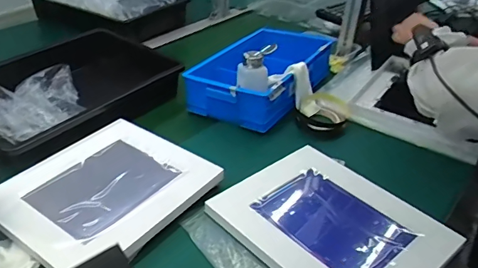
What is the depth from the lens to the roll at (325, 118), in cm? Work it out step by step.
Edge pixels: (295, 115), (347, 115)
Physical size parallel to the image plane ≈ 10.7 cm
Size in pixels = 347 − 295 = 52 px
Focal length ≈ 440 px
Depth = focal length × physical size / size in pixels = 440 × 10.7 / 52 = 90.5 cm
